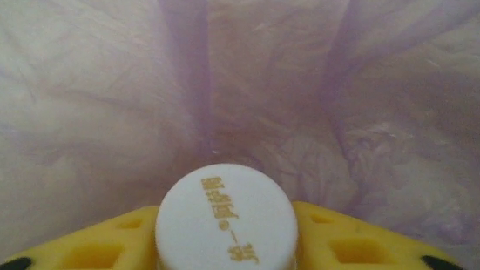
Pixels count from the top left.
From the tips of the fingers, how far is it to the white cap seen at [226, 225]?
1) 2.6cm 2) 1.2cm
1) 2.6cm
